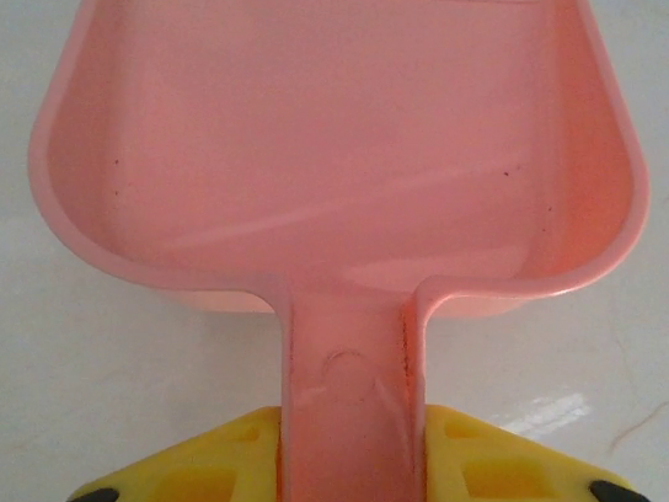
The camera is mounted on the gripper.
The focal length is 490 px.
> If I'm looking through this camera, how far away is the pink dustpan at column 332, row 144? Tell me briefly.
14.2 cm from the camera.
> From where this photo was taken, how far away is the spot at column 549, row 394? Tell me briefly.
Close to 17.3 cm.
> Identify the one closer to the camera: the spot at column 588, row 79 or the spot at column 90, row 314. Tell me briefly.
The spot at column 588, row 79, by the look of it.
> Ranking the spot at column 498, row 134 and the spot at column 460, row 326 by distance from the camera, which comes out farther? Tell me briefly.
I think the spot at column 460, row 326.
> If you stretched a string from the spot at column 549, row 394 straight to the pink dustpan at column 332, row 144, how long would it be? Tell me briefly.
Best guess: 11.9 cm.
